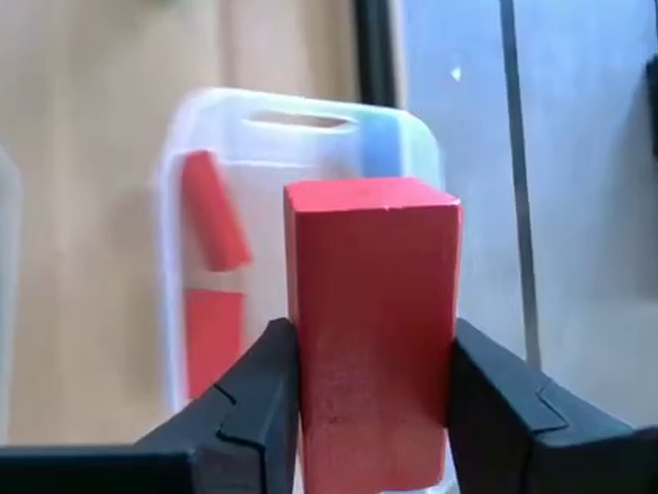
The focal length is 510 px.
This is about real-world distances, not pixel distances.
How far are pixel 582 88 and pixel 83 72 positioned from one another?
228.3cm

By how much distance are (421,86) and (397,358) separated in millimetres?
1622

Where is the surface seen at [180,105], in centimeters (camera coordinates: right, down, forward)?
(-8.2, -7.8, 27.9)

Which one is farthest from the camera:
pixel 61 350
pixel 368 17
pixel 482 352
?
pixel 368 17

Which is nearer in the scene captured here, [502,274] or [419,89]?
[419,89]

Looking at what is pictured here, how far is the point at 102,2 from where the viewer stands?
0.259 m

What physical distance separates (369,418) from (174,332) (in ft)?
0.605

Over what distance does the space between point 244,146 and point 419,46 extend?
4.838 feet

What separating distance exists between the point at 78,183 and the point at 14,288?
58 mm

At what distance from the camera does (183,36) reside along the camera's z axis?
282mm

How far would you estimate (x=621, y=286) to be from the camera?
87.04 inches

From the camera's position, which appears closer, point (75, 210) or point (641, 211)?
point (75, 210)

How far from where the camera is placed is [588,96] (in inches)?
84.77

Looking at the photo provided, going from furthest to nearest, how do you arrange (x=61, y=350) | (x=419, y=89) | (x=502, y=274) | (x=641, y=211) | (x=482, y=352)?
(x=641, y=211), (x=502, y=274), (x=419, y=89), (x=61, y=350), (x=482, y=352)

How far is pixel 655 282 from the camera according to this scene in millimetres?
2383

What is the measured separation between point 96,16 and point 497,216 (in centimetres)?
167.9

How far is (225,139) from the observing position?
292 millimetres

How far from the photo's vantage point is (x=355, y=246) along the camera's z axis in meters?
0.085

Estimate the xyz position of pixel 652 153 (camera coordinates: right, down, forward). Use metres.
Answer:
(1.530, -0.440, 2.426)

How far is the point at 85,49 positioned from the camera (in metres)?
0.253

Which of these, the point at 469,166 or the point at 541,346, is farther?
the point at 541,346

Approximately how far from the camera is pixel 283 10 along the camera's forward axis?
0.319 m

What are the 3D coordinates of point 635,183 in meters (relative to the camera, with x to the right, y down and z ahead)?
(1.388, -0.286, 2.322)
